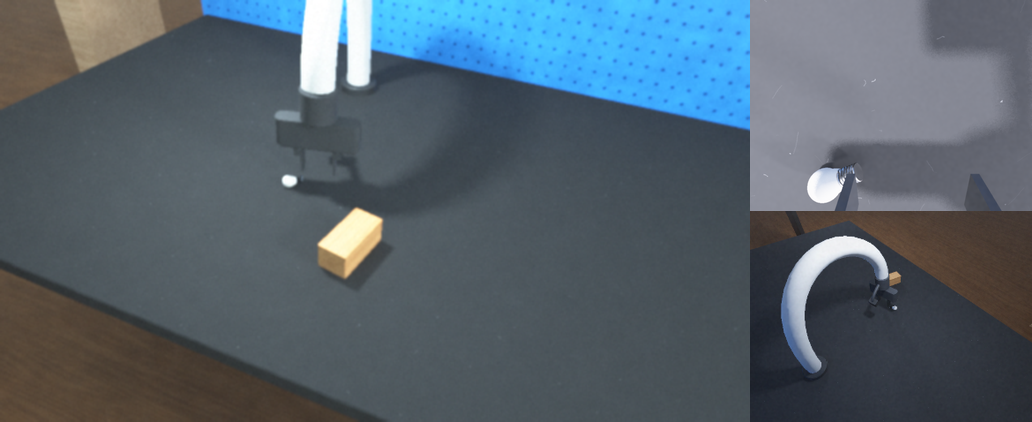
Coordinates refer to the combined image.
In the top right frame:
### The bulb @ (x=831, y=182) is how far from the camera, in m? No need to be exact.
0.11 m

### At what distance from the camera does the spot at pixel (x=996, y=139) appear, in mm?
110 mm

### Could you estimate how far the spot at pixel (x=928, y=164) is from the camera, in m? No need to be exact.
0.12 m

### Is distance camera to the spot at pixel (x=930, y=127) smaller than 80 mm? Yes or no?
No

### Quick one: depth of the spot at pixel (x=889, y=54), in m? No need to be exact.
0.09 m

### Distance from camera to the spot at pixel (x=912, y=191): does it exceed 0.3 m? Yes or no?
No

